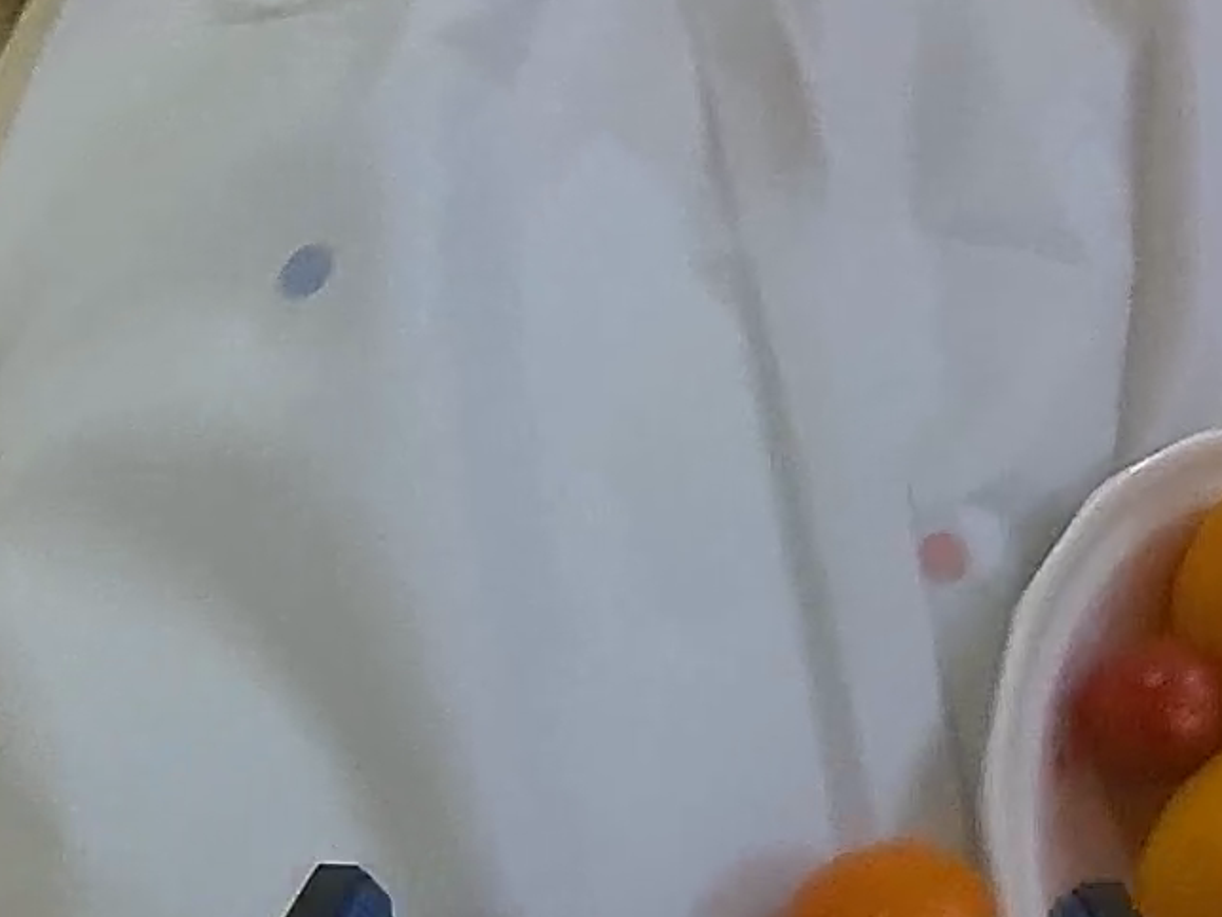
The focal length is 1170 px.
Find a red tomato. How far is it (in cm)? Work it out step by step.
Location: (1145, 707)
Endpoints: (1147, 638), (1147, 779)
Apparent size = 779 - 638 = 141 px
Physical size ≈ 2.8 cm
Distance = focal length · physical size / apparent size = 1170 · 2.8 / 141 = 23.2 cm
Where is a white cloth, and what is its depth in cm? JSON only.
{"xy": [777, 21], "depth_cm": 25.7}
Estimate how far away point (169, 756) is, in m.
0.170
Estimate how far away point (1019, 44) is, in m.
0.281
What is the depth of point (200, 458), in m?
0.181
